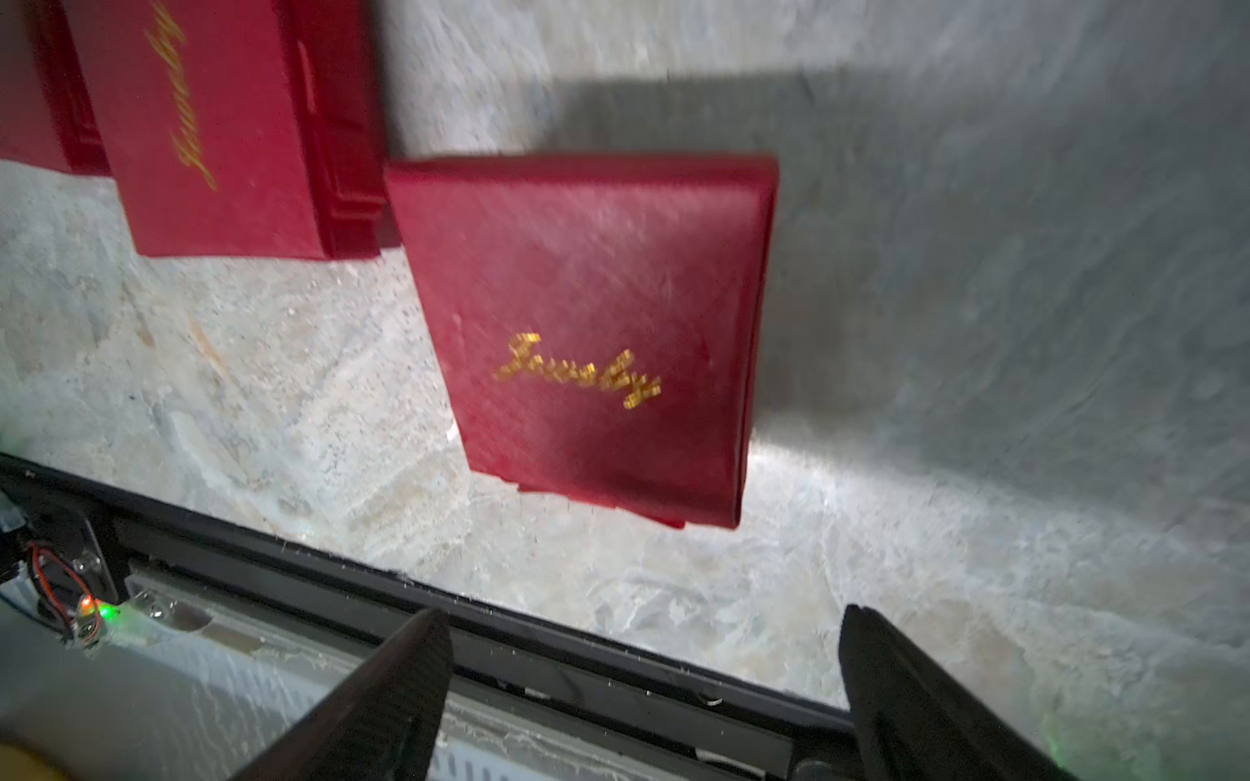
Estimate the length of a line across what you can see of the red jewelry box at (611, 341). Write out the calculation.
Physical size: about 7.9 cm
Opposite edges: (433, 341), (756, 341)
Size in pixels = 756 - 433 = 323 px
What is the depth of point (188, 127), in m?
0.131
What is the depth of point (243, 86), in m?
0.122
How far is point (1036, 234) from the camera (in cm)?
11.0
